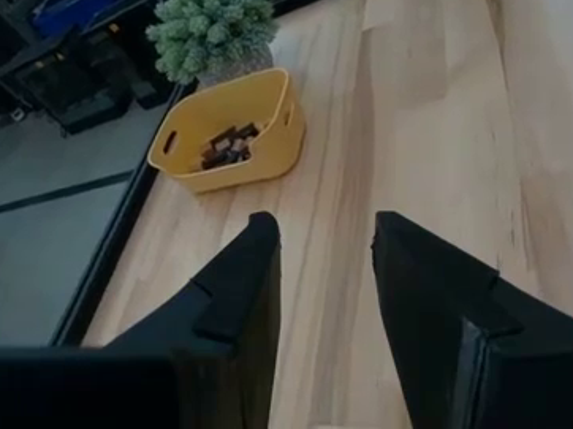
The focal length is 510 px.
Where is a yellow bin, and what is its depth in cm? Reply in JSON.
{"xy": [255, 98], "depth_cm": 53.3}
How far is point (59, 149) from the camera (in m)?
3.068
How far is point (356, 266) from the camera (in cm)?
36.9
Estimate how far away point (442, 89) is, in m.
0.450
